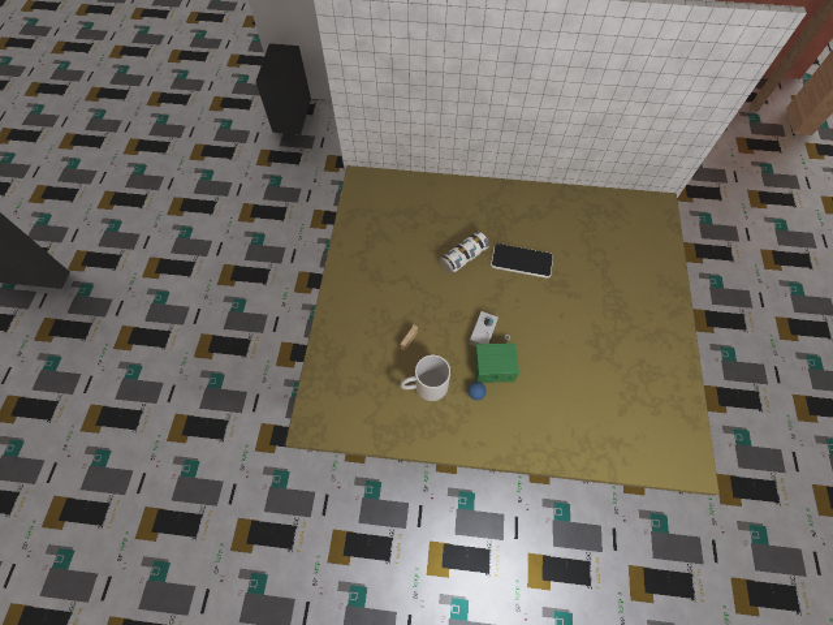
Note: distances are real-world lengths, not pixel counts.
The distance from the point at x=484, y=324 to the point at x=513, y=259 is 22.0 cm.
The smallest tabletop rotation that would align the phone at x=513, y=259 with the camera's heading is 77 degrees.
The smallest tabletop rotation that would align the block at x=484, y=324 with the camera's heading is 22 degrees.
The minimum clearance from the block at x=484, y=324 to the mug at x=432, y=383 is 10.2 cm.
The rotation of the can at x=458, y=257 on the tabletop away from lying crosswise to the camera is 40 degrees.
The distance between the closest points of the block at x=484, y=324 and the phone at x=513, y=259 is 14.7 cm.
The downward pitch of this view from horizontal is 64 degrees.
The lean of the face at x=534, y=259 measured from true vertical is 90 degrees.
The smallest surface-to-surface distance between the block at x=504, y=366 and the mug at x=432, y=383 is 6.7 cm.
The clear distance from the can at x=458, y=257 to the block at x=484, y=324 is 12.9 cm.
